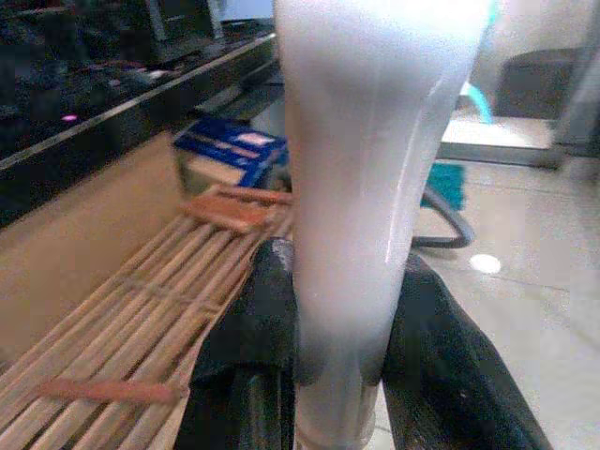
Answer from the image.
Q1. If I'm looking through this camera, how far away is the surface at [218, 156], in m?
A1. About 0.894 m

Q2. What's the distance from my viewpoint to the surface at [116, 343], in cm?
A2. About 50.9 cm

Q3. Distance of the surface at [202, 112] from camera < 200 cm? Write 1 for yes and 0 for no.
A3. 1

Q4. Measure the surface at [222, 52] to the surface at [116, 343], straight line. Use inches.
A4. About 24.5 in

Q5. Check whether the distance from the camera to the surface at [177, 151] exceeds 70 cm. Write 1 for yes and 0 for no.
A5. 1

